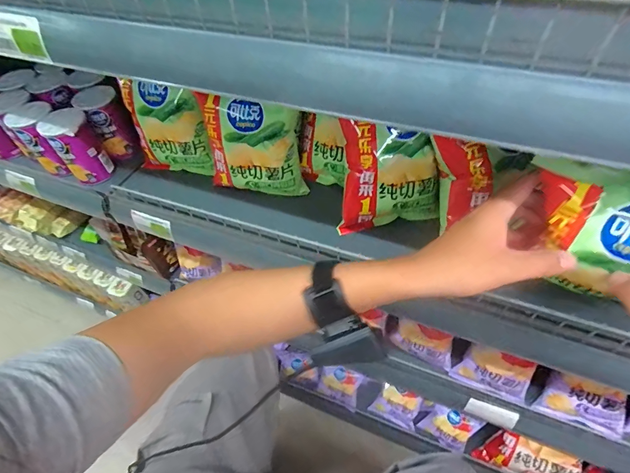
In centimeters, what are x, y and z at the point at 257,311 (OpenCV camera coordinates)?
(-5.5, 7.1, 33.7)

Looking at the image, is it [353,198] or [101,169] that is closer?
[353,198]

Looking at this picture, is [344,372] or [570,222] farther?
[344,372]

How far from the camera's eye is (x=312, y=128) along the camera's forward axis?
0.531 m

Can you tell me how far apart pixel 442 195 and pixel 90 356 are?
0.417 meters

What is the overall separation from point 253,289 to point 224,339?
53 mm

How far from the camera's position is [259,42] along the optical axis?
0.276 meters

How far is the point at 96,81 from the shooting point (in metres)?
0.644

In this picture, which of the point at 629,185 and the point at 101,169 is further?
the point at 101,169

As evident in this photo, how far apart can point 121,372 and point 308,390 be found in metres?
0.730

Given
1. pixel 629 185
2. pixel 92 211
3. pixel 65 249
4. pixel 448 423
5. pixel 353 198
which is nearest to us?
pixel 629 185

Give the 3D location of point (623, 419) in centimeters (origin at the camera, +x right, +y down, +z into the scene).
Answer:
(49.7, 29.6, 57.4)

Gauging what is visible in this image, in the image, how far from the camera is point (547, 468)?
0.748 metres

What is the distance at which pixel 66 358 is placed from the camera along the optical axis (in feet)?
0.853

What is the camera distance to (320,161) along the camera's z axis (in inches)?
21.63

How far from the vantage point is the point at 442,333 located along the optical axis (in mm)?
602

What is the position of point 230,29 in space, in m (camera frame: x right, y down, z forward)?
(-0.067, -0.164, 0.282)

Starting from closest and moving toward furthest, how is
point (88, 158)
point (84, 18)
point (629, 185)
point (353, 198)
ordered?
point (629, 185), point (84, 18), point (353, 198), point (88, 158)

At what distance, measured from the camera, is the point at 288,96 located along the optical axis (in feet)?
1.059

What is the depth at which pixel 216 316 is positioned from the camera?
1.107 feet

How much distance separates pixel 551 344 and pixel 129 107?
669mm

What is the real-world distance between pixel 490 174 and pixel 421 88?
20.0 cm

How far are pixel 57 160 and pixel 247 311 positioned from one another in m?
0.520
